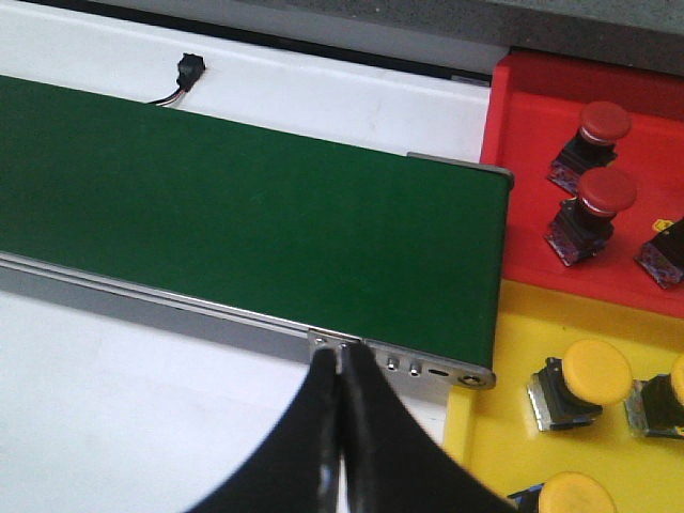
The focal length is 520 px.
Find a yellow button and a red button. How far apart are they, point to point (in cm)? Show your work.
Yellow button: at (596, 373), depth ≈ 29.3 cm
Red button: at (604, 120), depth ≈ 39.7 cm
Gap across the image ≈ 17.3 cm
Depth gap = 39.7 − 29.3 = 10.4 cm
Total distance = √(gap across the image² + depth gap²) = √(17.3² + 10.4²) = 20.2 cm
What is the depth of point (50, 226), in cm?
35.3
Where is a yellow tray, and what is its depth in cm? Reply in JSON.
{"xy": [493, 437], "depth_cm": 34.7}
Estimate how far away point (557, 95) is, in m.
0.512
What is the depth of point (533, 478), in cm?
33.4
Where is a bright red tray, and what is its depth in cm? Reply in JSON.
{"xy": [540, 90], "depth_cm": 51.1}
